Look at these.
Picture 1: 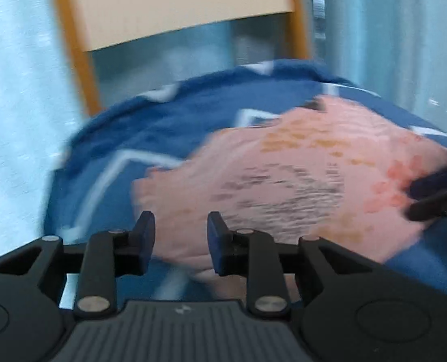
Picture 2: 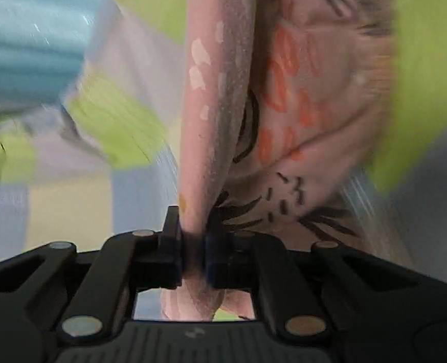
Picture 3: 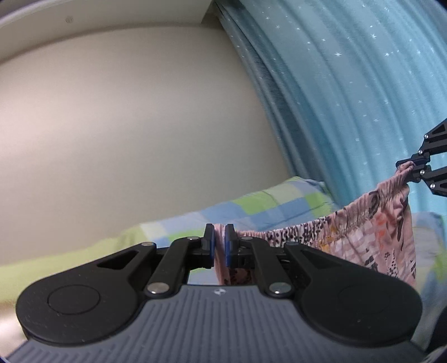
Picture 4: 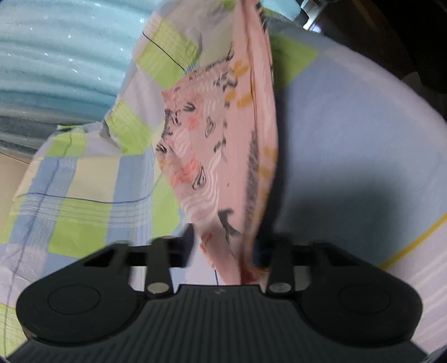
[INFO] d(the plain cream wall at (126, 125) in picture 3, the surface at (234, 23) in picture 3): 44.8 inches
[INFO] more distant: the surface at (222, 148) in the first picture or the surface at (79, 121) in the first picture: the surface at (79, 121) in the first picture
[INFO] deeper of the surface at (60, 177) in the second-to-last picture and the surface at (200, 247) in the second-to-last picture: the surface at (60, 177) in the second-to-last picture
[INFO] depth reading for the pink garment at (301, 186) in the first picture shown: 9.5 inches
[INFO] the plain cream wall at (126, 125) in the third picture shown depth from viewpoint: 38.6 inches
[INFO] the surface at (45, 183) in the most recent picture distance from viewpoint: 18.1 inches
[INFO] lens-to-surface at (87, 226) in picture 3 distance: 30.9 inches
